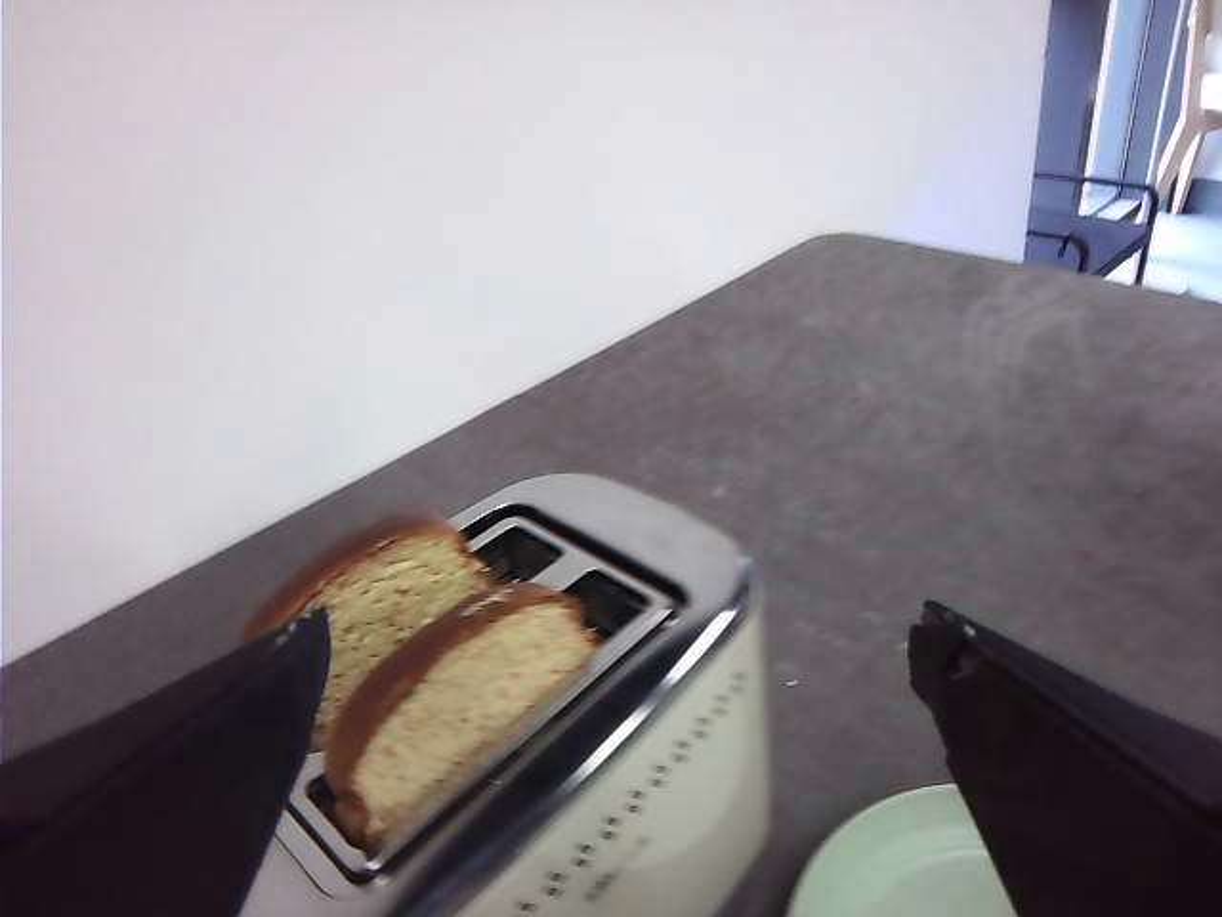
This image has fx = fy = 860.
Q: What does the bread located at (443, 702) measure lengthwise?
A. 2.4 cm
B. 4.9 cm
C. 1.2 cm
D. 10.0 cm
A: D.
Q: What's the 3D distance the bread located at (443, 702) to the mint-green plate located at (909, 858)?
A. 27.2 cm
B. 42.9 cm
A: A.
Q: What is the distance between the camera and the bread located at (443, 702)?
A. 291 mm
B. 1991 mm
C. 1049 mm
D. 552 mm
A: A.
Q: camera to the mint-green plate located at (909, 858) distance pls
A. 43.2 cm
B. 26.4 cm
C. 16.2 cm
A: A.
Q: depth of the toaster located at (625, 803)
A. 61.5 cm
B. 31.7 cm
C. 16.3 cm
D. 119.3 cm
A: B.
